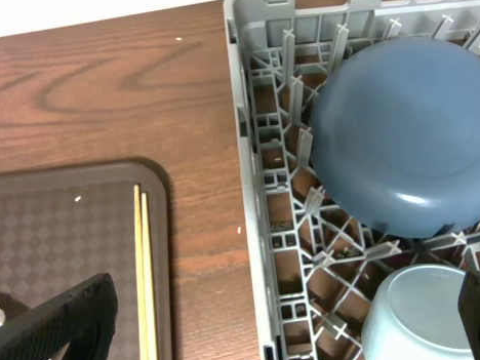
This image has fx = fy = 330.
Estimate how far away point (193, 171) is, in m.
0.373
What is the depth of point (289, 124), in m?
0.374
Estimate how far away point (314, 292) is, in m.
0.330
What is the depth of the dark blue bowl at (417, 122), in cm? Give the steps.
Actual size ≈ 18.2 cm
Opposite edges: (417, 38), (417, 237)
Apparent size = 237 − 38 = 199 px
Depth = focal length × actual size ÷ apparent size = 330 × 18.2 ÷ 199 = 30.2 cm
